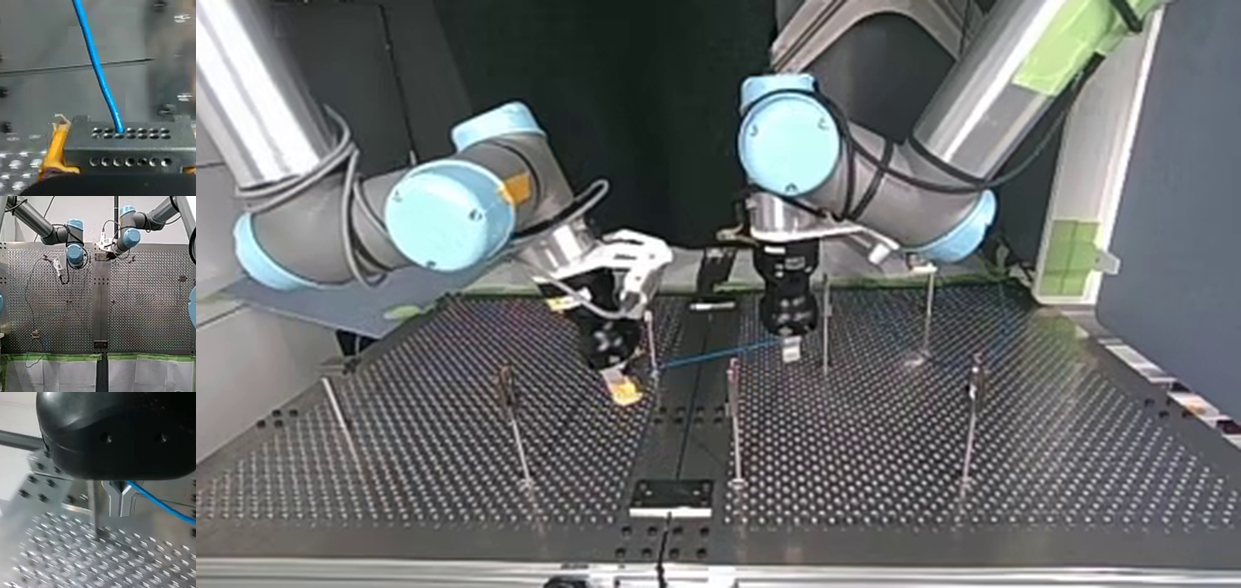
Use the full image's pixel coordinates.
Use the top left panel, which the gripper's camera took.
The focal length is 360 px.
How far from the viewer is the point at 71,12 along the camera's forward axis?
0.302 m

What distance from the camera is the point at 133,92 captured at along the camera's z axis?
299 mm

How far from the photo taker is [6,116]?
1.079 ft

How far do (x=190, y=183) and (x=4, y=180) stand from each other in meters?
0.285

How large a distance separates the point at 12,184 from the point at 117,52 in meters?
0.157

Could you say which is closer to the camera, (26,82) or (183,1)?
(183,1)

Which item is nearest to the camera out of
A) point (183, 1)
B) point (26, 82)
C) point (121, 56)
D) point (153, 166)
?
point (153, 166)

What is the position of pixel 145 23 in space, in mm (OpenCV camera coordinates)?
(38, -60, 289)

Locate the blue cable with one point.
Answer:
(92, 59)

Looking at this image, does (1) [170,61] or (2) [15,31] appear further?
(2) [15,31]

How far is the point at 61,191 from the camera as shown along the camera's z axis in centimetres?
8.1

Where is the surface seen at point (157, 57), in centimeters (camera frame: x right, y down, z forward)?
(4.8, -3.2, 28.7)

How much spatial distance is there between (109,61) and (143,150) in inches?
7.73

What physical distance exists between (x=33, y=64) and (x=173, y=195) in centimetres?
25.4

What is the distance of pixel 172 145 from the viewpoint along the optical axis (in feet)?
0.362

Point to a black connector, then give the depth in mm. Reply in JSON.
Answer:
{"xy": [128, 145], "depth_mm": 112}

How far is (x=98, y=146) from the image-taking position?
4.44 inches

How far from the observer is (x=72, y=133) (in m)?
0.121

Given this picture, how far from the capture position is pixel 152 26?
28.6 cm
